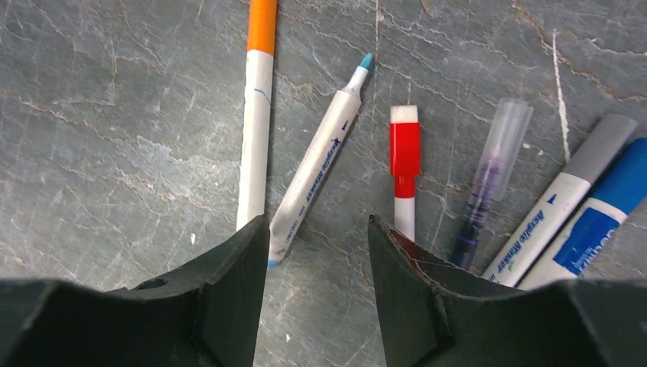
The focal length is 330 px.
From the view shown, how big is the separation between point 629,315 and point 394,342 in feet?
0.236

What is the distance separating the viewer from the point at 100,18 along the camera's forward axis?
0.547 ft

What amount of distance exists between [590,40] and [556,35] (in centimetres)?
1.4

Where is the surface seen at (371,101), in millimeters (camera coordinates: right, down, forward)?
(24, -39, 155)

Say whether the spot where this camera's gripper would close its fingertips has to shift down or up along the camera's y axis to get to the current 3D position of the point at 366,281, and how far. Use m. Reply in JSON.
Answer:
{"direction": "down", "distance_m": 0.032}

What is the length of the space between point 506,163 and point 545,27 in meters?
0.062

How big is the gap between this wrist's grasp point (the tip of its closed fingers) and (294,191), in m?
0.019

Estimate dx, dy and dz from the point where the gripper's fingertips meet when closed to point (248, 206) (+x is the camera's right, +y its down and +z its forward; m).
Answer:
(-0.033, -0.007, 0.008)

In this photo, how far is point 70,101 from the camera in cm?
17.4

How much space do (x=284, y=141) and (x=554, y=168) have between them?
0.411 feet

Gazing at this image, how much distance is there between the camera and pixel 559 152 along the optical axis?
14.8 centimetres

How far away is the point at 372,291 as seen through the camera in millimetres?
165

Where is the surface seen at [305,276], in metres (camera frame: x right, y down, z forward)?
(-0.008, 0.047, 0.169)

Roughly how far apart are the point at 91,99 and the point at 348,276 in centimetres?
16.3

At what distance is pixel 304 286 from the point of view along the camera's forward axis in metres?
0.169

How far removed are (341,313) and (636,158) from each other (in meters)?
0.145

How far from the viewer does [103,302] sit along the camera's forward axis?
0.041 m

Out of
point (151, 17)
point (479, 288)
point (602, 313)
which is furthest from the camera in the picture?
point (151, 17)

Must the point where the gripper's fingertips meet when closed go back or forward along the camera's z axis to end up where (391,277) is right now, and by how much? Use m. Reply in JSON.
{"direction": "back", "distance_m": 0.051}

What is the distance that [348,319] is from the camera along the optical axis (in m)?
0.169

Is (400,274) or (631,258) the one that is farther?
(631,258)

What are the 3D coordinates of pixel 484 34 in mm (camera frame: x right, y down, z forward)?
(73, -67, 146)

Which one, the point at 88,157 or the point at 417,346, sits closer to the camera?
the point at 417,346

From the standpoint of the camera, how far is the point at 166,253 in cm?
17.7

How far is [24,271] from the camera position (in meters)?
0.189

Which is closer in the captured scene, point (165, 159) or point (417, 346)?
point (417, 346)

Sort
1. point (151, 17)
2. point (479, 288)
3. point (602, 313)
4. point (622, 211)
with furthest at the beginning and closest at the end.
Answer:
1. point (151, 17)
2. point (622, 211)
3. point (479, 288)
4. point (602, 313)
